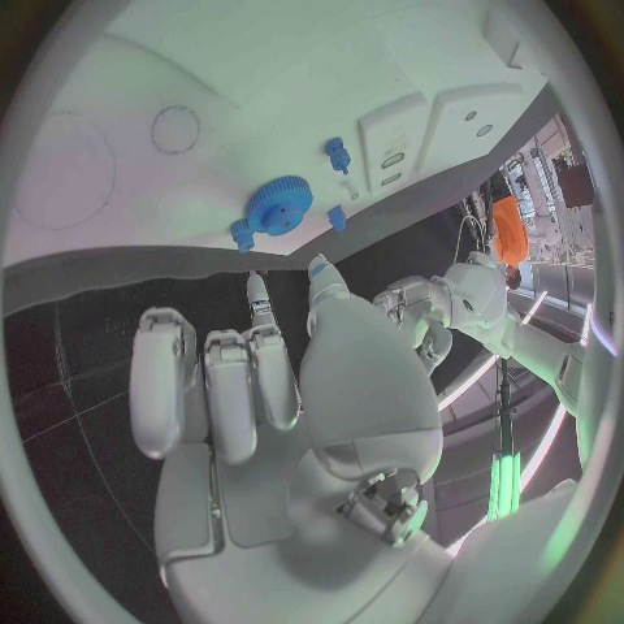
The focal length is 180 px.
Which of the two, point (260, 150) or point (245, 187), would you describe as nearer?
point (260, 150)

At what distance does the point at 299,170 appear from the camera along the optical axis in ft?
0.40

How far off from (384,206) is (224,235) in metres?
0.26

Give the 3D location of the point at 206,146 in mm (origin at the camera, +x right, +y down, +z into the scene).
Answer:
(-53, -70, 68)

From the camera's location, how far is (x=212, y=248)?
0.576 feet

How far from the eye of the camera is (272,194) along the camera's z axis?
12.2 centimetres

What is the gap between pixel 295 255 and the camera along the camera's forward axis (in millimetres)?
366

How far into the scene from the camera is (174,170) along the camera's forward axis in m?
0.07

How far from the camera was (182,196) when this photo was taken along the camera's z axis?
0.292 feet

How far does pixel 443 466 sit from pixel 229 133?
133.12 inches

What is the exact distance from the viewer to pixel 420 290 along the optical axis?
20.8cm

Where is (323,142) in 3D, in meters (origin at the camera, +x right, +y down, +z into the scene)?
(0.012, -0.096, 0.102)

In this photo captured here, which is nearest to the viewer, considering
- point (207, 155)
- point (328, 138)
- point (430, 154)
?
point (207, 155)

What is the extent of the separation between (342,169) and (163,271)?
0.649 feet

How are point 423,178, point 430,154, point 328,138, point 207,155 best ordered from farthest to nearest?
point 423,178
point 430,154
point 328,138
point 207,155

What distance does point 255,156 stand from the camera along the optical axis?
0.09 m

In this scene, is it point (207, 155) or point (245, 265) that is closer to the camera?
point (207, 155)

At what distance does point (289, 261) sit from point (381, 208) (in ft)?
0.71

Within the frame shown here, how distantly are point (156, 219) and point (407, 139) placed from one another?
8.02 inches

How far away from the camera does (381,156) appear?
12.3 cm

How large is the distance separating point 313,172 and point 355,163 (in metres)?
0.04

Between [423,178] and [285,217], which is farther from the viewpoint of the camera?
[423,178]

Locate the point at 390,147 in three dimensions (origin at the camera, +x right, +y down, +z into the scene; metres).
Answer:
(0.072, -0.111, 0.113)
